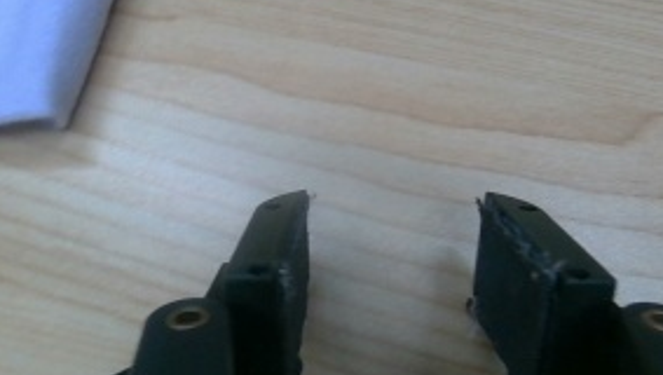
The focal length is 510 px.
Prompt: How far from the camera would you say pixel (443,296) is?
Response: Roughly 10.8 centimeters

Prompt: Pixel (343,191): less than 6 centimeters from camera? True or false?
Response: False

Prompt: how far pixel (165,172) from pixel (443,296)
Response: Roughly 7.2 centimeters

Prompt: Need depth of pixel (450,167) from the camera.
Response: Roughly 12.4 centimeters

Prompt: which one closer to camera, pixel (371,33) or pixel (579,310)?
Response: Pixel (579,310)

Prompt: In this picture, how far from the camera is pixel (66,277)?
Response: Roughly 11.3 centimeters

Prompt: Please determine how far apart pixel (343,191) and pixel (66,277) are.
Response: Roughly 6.5 centimeters

